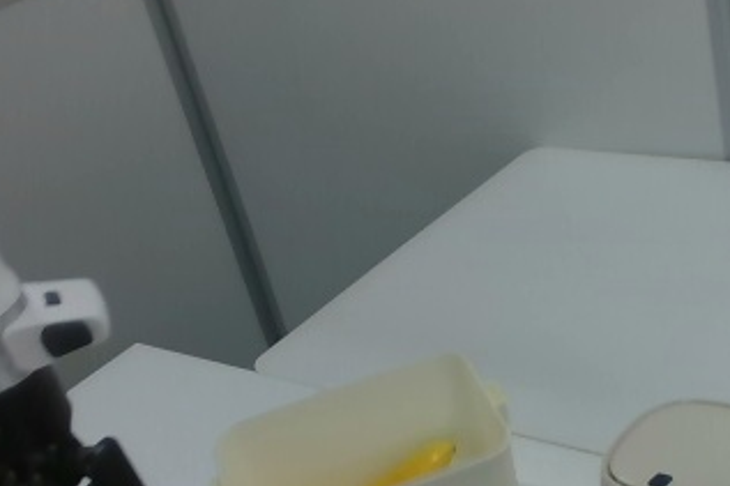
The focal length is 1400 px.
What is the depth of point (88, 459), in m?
0.97
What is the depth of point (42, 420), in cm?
97.2
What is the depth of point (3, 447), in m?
0.97
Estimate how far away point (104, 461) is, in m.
0.98
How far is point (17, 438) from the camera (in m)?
0.96
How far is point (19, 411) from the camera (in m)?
0.96
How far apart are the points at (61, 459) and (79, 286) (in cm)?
12.3
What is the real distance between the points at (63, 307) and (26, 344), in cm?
3.6
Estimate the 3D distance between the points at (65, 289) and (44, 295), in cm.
1.7
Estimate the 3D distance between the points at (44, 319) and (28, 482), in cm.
14.7
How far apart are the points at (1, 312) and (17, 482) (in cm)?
15.0
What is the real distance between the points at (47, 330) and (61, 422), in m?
0.08
